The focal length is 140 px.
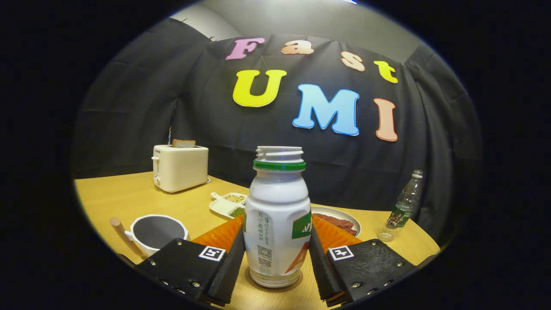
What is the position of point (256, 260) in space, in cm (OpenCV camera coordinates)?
(-1.9, 10.3, 9.5)

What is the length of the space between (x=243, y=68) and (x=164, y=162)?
708mm

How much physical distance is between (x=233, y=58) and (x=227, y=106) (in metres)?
0.429

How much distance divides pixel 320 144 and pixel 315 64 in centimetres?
50.5

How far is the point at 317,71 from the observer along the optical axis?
0.562m

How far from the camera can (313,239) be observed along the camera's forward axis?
0.093m

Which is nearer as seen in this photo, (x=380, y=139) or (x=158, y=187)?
(x=158, y=187)

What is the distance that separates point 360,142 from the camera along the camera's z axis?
55.4 centimetres

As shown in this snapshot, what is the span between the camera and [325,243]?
81mm

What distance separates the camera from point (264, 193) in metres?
0.091

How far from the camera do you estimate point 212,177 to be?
620 mm

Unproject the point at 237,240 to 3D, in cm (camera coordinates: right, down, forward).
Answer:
(-3.0, 7.1, 8.9)

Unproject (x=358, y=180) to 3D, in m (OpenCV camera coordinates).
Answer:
(0.371, 0.104, 0.567)

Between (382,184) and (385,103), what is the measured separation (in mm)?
466

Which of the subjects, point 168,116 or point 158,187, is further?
point 168,116

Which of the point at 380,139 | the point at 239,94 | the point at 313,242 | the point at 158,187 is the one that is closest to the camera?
the point at 313,242

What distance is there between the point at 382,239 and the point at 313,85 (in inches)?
29.06

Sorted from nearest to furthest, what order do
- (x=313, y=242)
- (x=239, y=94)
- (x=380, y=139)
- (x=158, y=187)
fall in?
(x=313, y=242)
(x=158, y=187)
(x=380, y=139)
(x=239, y=94)

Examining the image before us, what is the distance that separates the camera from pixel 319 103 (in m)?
0.579

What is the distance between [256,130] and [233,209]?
0.445 metres

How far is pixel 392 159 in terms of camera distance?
1.705 ft

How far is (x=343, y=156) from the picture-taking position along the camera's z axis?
22.67 inches

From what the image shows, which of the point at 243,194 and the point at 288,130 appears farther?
the point at 288,130
